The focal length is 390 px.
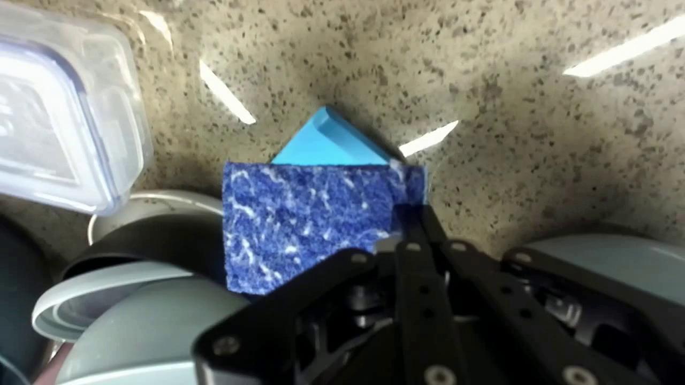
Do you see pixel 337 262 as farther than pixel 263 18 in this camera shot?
No

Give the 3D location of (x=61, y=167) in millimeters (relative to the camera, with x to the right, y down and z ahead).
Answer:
(-158, -15, 219)

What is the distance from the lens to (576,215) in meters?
0.246

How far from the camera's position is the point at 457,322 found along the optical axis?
96mm

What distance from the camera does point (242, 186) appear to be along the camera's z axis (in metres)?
0.167

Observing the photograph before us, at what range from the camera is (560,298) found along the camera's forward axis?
0.358 feet

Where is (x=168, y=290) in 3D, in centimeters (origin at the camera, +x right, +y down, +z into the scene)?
(-11.3, 6.3, 25.2)

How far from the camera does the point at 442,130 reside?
0.225 meters

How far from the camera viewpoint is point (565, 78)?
19.4cm

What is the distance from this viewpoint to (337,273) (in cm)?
11.2

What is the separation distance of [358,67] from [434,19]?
4.5 centimetres

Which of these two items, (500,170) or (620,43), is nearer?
(620,43)

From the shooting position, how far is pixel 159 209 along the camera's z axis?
275 mm

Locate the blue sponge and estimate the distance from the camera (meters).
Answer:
(305, 219), 0.169 meters

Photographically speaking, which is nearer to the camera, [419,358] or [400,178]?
[419,358]

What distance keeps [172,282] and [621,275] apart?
0.829 ft

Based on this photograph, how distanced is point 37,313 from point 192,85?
0.165m

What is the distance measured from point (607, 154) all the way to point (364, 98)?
13.7cm
